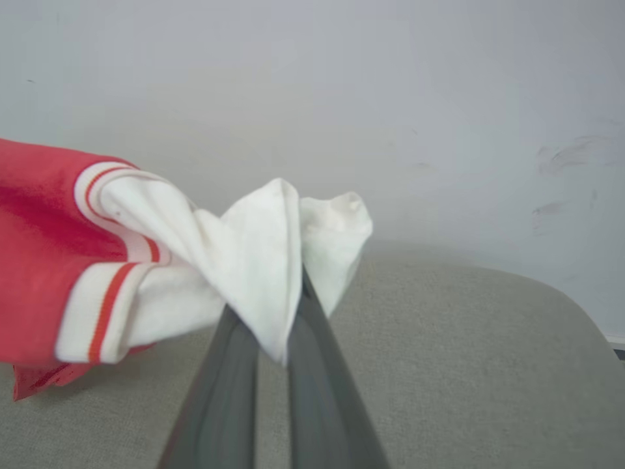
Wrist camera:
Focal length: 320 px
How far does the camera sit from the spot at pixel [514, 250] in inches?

It's about 23.5 in away.

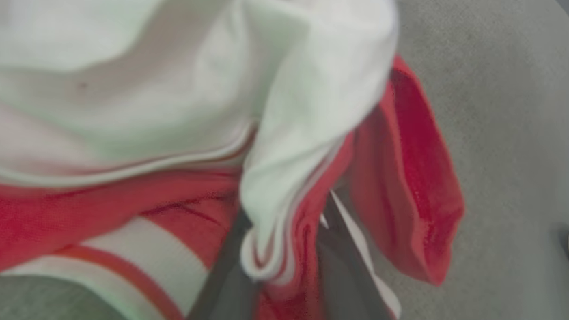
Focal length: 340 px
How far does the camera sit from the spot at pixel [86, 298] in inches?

It's about 3.8 in away.

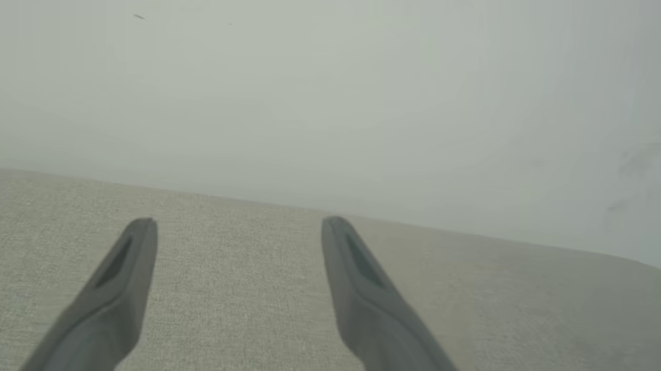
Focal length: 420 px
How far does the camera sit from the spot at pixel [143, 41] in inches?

It's about 20.3 in away.

